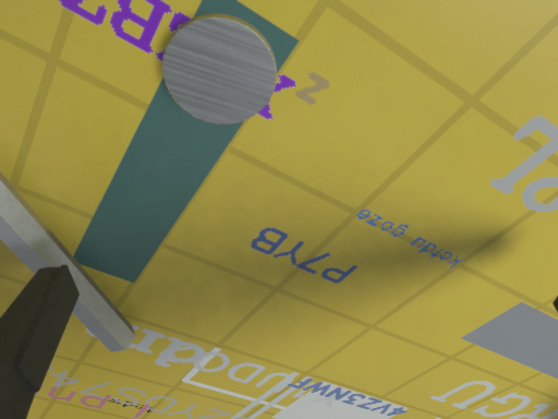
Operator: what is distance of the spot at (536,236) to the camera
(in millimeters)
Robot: The camera sees the spot at (536,236) at a depth of 109 mm.
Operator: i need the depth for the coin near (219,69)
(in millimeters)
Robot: The depth of the coin near (219,69) is 77 mm.
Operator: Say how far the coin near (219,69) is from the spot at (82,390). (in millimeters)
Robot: The distance separating the coin near (219,69) and the spot at (82,390) is roughly 136 mm.
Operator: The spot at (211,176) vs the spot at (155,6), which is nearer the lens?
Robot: Depth-wise, of the spot at (211,176) and the spot at (155,6), the nearer is the spot at (155,6).
